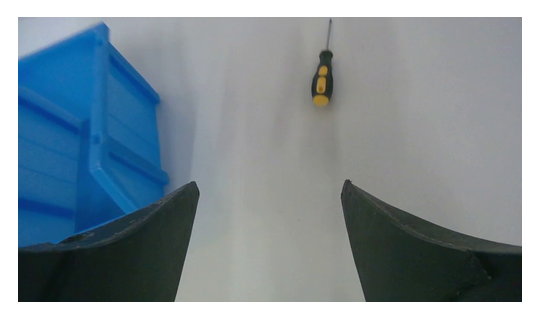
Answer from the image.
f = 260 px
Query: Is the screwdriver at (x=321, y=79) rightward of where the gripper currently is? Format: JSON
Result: {"value": true}
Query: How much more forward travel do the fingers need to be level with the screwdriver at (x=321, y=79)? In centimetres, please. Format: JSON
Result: {"value_cm": 17.4}
